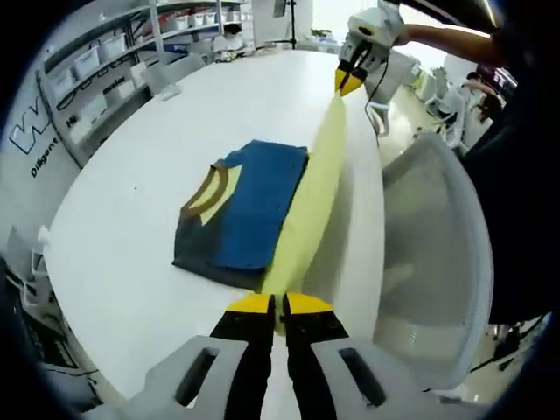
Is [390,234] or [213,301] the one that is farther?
[390,234]

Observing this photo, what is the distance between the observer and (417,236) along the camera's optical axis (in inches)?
10.35

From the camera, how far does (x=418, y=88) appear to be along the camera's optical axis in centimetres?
284.8

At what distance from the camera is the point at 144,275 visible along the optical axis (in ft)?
0.854

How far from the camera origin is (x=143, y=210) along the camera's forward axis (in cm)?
33.7

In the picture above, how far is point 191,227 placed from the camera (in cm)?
31.0

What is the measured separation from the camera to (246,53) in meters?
1.113

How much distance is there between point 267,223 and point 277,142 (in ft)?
0.765

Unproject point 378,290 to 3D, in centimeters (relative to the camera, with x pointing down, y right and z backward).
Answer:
(13.0, 15.3, -25.3)

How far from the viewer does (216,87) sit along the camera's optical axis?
710 mm

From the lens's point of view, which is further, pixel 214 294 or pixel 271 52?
pixel 271 52

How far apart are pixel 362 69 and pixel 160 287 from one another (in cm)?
51.1

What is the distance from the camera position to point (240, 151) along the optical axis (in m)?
0.414

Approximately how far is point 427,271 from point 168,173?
577mm

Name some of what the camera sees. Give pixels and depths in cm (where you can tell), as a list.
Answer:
- white table (122,262)
- folded garment (241,210): 32.9 cm
- long yellow sheet (311,192)
- white mesh chair (437,254)

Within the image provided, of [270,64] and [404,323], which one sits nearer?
[404,323]

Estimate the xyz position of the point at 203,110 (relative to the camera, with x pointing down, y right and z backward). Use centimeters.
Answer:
(-36.6, -29.8, -57.3)

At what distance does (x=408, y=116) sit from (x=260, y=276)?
10.785ft
